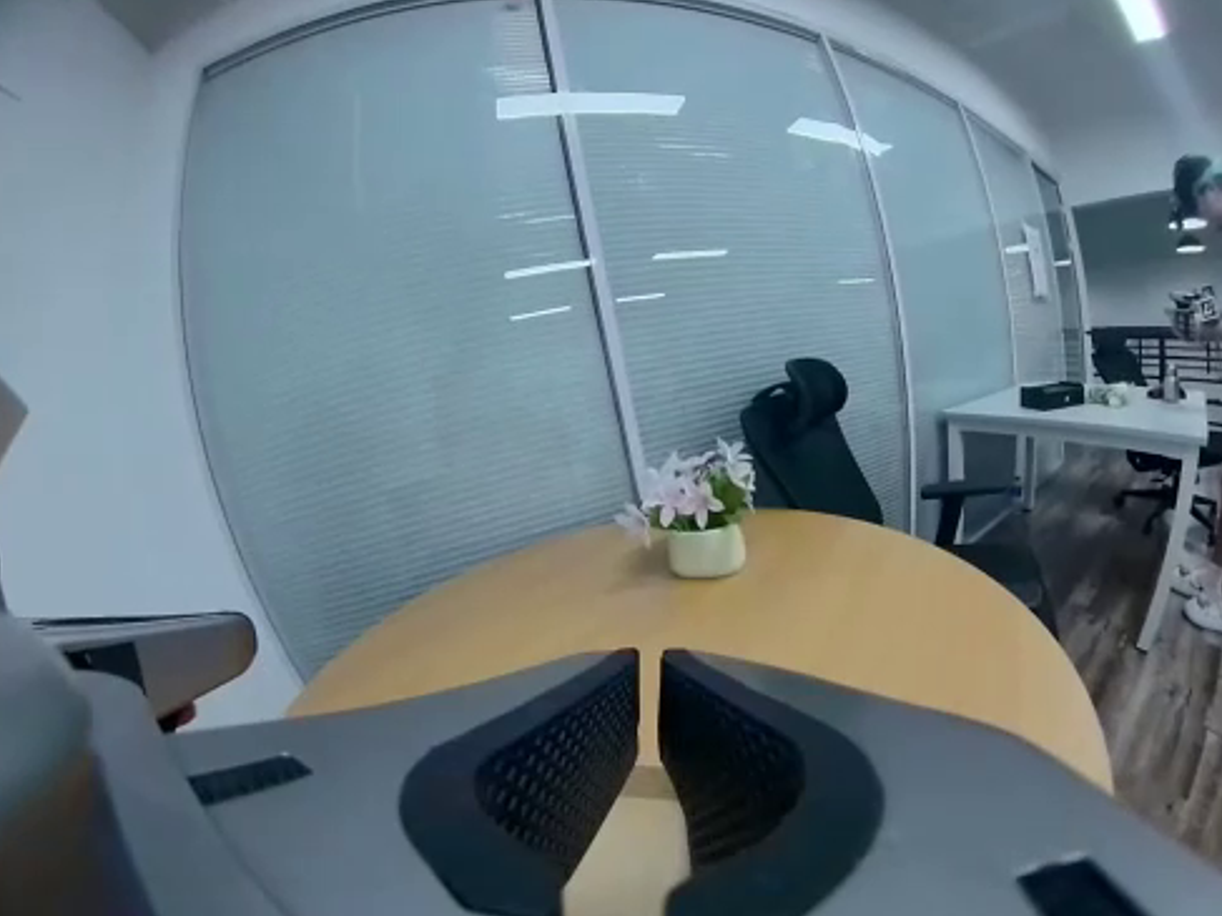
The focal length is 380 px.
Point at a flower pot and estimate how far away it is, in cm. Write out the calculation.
Position in the image: (701, 555)
Endpoints: (668, 557), (743, 549)
Size in the image = sqrt((743 - 668)^2 + (557 - 549)^2) = 75 px
Real size: about 11.7 cm
Distance from the camera = focal length * real size / size in the image = 380 * 11.7 / 75 = 59.3 cm
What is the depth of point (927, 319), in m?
1.272
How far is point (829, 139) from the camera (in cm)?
101.6
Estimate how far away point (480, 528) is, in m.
0.855
